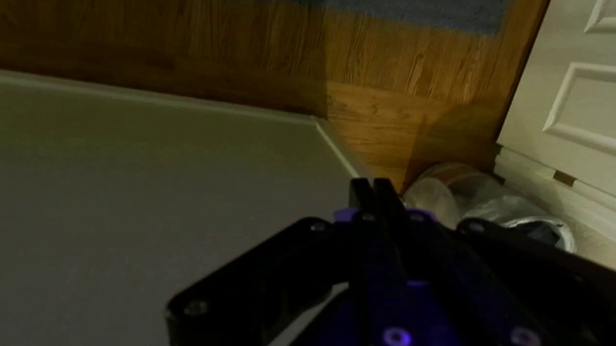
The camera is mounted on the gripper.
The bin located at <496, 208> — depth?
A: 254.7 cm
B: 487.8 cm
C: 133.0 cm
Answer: C
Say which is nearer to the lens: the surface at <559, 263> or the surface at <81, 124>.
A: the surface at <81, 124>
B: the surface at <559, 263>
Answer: B
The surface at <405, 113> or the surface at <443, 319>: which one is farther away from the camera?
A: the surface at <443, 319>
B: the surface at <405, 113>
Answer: B
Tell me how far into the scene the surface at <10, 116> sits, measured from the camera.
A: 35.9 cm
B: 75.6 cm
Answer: B
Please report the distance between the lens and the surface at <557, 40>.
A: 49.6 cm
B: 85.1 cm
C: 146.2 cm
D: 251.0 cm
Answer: C
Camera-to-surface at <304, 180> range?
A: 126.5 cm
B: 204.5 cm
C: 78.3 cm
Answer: C
